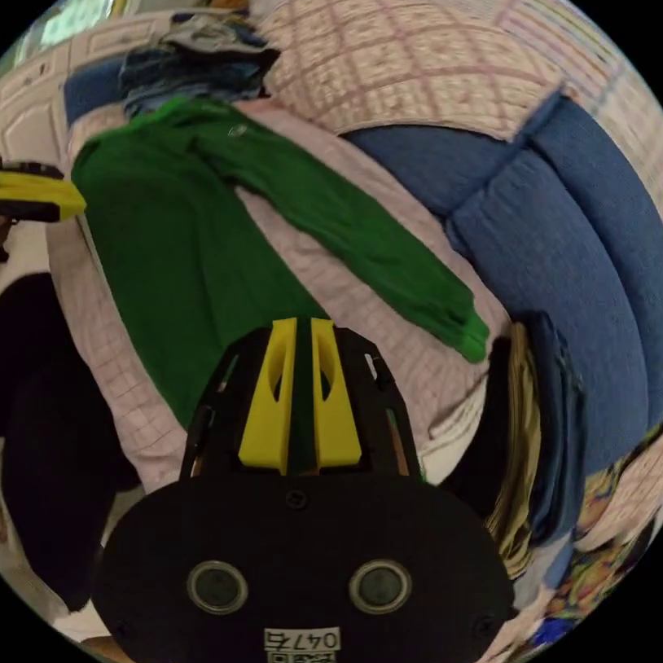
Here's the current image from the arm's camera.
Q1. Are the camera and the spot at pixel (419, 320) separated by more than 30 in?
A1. Nope.

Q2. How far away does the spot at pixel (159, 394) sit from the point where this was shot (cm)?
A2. 18.8 cm.

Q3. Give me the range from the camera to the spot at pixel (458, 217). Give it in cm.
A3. 50.7 cm.

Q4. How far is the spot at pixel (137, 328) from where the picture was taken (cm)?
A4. 18.7 cm.

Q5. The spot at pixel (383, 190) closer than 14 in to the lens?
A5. Nope.

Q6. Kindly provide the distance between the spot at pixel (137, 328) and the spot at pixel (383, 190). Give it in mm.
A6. 593 mm.

